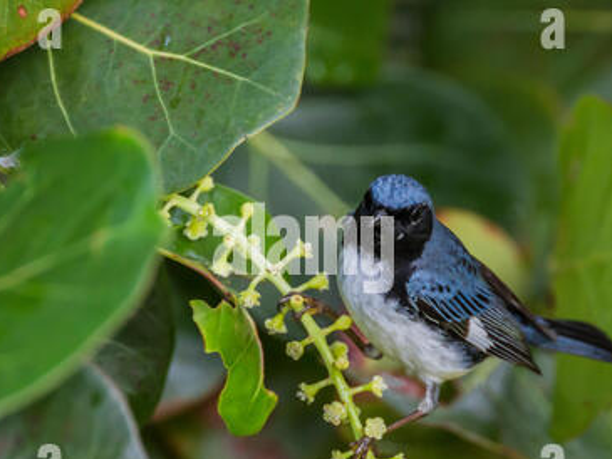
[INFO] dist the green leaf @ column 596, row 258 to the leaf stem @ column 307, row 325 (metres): 0.109
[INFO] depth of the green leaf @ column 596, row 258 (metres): 0.371
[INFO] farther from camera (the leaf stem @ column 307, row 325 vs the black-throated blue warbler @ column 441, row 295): black-throated blue warbler
